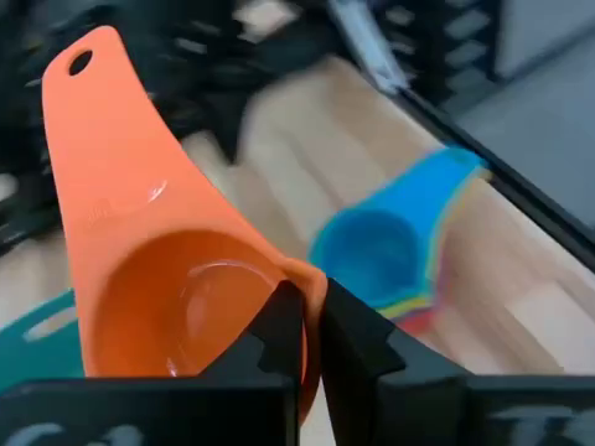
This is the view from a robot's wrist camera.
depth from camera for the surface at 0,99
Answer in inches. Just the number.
13.7
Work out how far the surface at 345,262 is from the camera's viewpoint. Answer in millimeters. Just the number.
259
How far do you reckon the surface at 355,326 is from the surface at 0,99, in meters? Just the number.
0.413
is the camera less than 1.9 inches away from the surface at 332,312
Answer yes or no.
no
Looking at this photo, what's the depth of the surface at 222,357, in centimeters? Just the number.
6.3
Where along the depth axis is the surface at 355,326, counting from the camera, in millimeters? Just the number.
76
